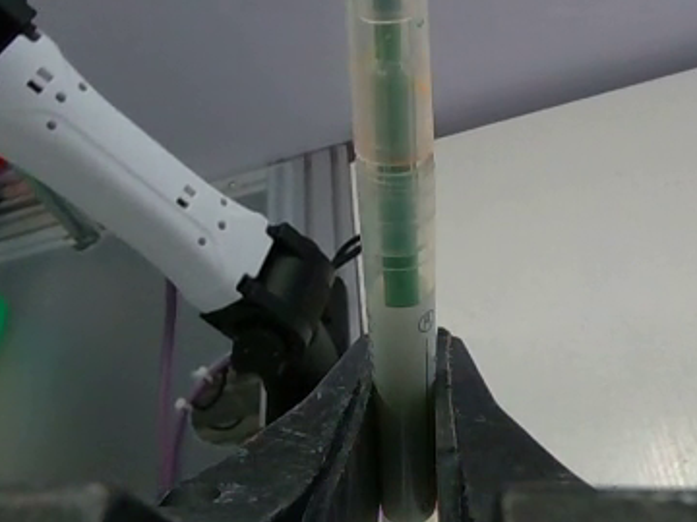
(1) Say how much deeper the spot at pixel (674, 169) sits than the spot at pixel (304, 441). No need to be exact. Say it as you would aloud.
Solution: five hundred sixty-eight millimetres
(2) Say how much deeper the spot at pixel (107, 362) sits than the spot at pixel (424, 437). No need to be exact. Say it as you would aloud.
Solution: six hundred seven millimetres
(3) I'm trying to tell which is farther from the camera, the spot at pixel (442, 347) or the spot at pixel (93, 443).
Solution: the spot at pixel (93, 443)
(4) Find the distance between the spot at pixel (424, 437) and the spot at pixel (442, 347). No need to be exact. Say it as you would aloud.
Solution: eighteen millimetres
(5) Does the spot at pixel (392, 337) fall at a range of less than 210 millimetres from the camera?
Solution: yes
